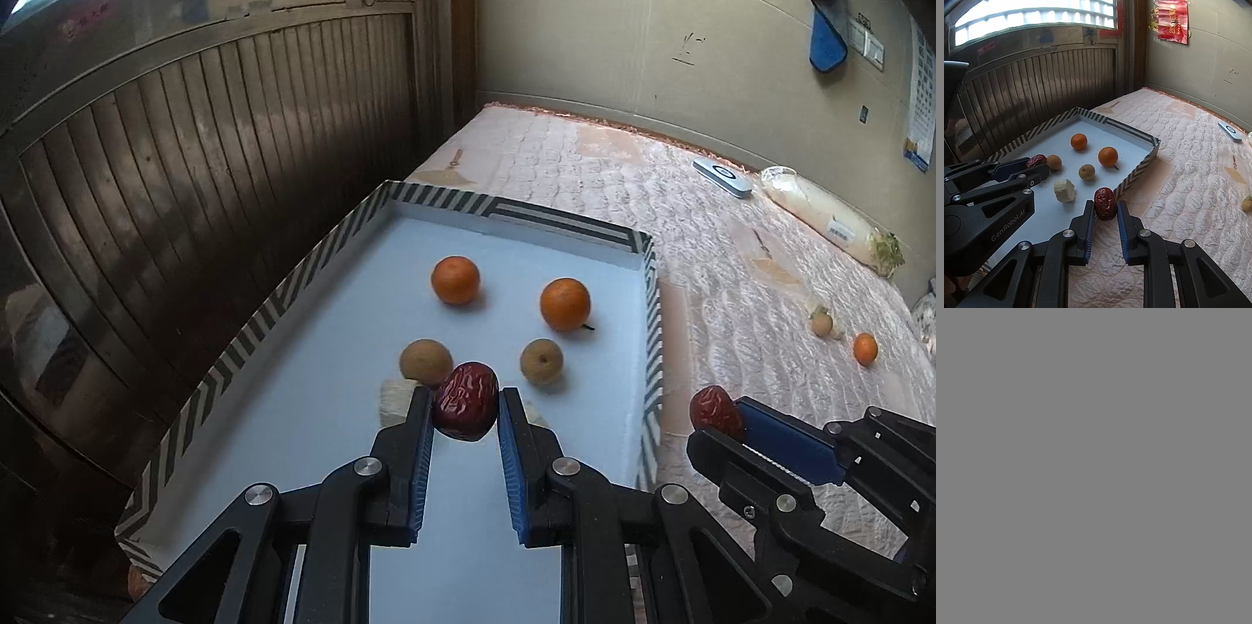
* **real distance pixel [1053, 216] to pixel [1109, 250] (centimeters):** 9
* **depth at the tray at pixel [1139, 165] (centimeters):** 20
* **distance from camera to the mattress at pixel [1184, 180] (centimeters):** 22
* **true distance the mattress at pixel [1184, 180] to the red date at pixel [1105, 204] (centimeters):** 18
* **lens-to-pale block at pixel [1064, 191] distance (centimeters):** 18
